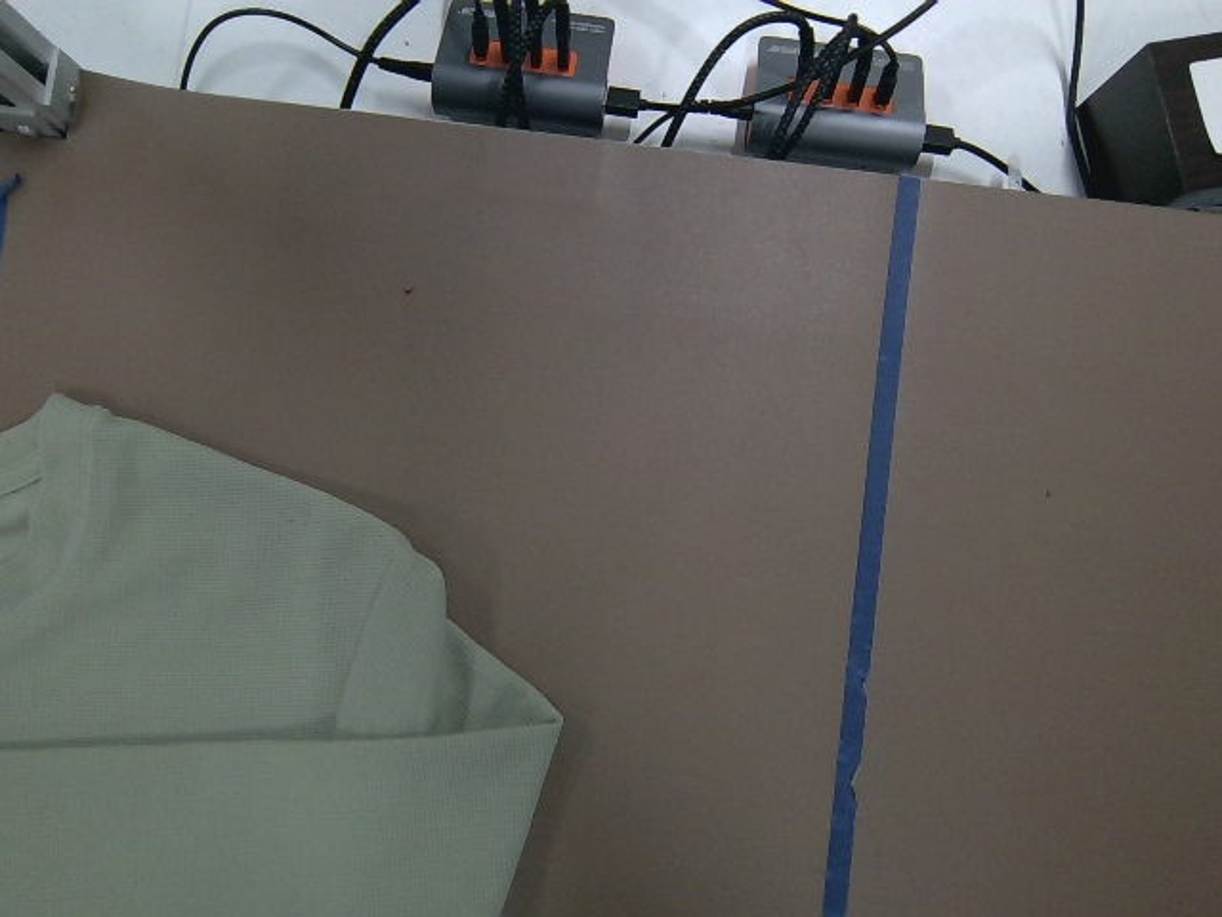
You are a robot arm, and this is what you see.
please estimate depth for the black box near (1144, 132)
0.457 m.
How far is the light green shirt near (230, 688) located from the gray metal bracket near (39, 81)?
0.263 m.
